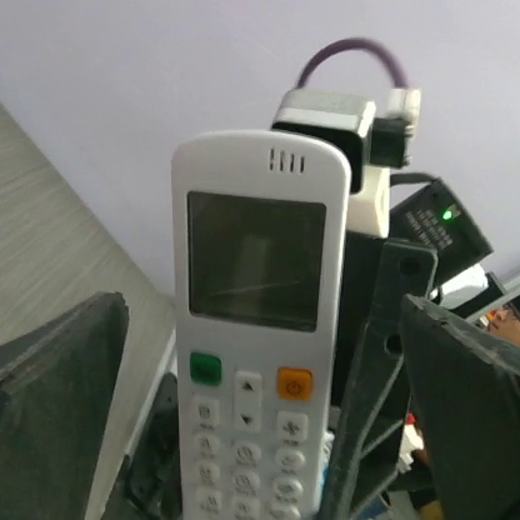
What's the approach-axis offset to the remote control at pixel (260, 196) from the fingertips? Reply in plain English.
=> 0.9 cm more.
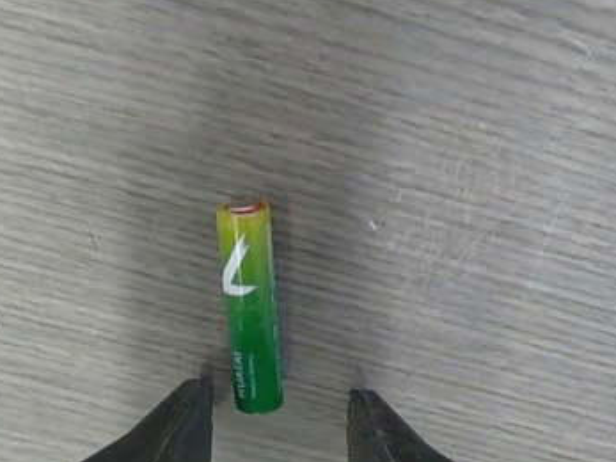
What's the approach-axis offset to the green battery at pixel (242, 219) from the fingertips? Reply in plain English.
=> 1.3 cm more.
